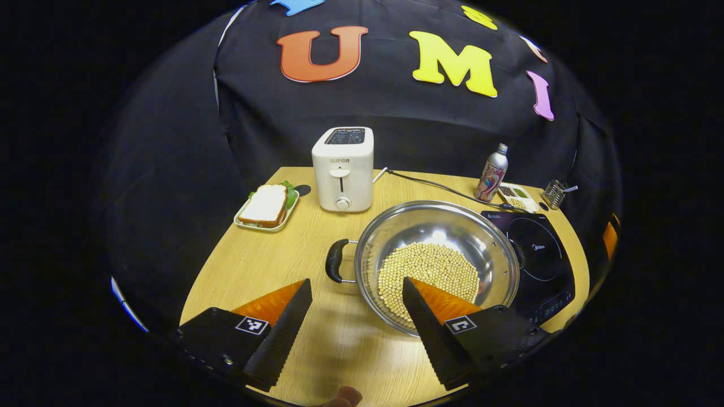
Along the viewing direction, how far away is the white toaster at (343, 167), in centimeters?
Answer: 31.9 cm
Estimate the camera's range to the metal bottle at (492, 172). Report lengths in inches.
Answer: 14.4 in
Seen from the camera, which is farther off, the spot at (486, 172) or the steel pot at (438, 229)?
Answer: The spot at (486, 172)
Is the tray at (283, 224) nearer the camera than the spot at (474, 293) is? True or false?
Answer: False
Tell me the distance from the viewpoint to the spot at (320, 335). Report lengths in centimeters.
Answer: 18.5 cm
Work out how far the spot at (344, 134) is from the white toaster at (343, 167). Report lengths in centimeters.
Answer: 14.9 cm
